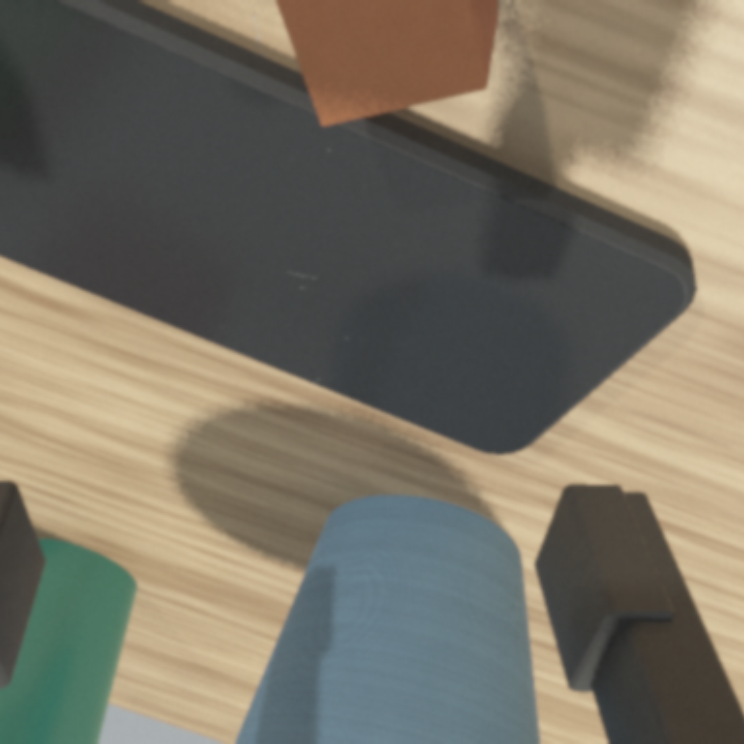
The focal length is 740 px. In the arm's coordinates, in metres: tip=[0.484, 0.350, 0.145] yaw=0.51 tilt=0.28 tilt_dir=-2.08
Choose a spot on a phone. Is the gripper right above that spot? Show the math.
Phone: pixel (287, 219)
Spot straight below the gripper: (361, 267)
Offset right in the image ≈ -0.015 m
Offset up in the image ≈ 0.008 m
Image right, in the arm's axes = (cos(yaw), sin(yaw)) = (cos(0.51), sin(0.51)) = (0.873, 0.488)
Image up, in the arm's axes = (-sin(yaw), cos(yaw)) = (-0.488, 0.873)
Move = offset right · image right + offset up · image up = -0.015 · (0.873, 0.488) + 0.008 · (-0.488, 0.873) = (-0.017, 0.000) m
Goal = tip + move = (0.484, 0.350) + (-0.017, 0.000) = (0.467, 0.350) m
Length of the move = √((-0.017)² + 0.000²) = 0.017 m
Lined up (within 0.02 m)? 0.017 < 0.02, so yes
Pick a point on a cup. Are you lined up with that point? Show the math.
Cup: pixel (402, 634)
Spot straight below the gripper: (361, 267)
Offset right in the image ≈ 0.024 m
Offset up in the image ≈ -0.084 m
Image right, in the arm's axes = (cos(yaw), sin(yaw)) = (cos(0.51), sin(0.51)) = (0.873, 0.488)
Image up, in the arm's axes = (-sin(yaw), cos(yaw)) = (-0.488, 0.873)
Move = offset right · image right + offset up · image up = 0.024 · (0.873, 0.488) + (-0.084) · (-0.488, 0.873) = (0.062, -0.062) m
Goal = tip + move = (0.484, 0.350) + (0.062, -0.062) = (0.546, 0.288) m
Length of the move = √(0.062² + (-0.062)²) = 0.088 m
Lined up (within 0.02 m)? 0.088 ≥ 0.02, so no
